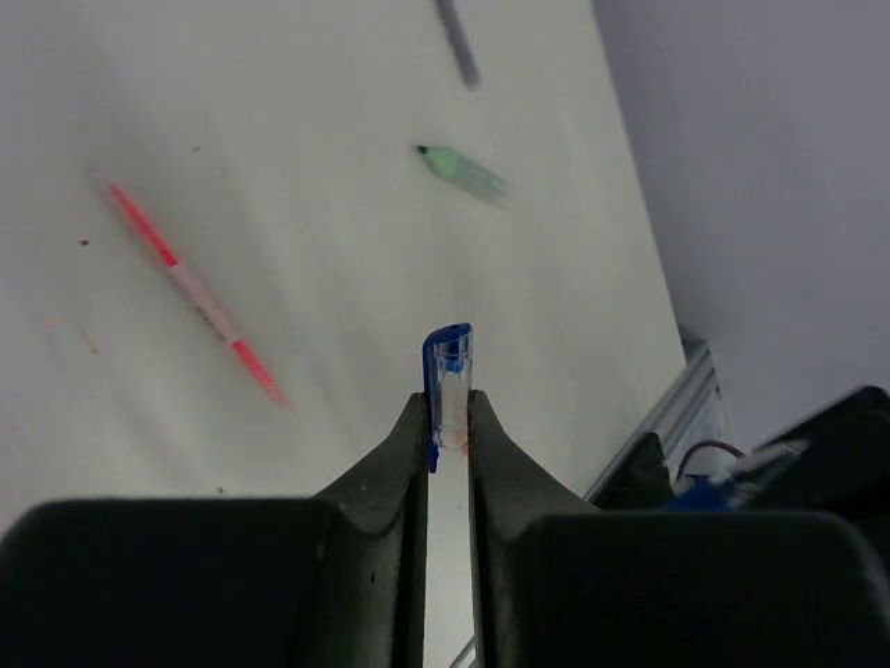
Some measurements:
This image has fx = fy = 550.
Prompt: If you trim the photo inward from its left edge, which gets cut off first, the pink pen at (199, 295) or the blue pen at (449, 344)?
A: the pink pen B: the blue pen
Response: A

Prompt: Measuring each object's horizontal distance from the right edge of the image, which is farther, the pink pen at (199, 295) or the blue pen at (449, 344)?
A: the pink pen B: the blue pen
Response: A

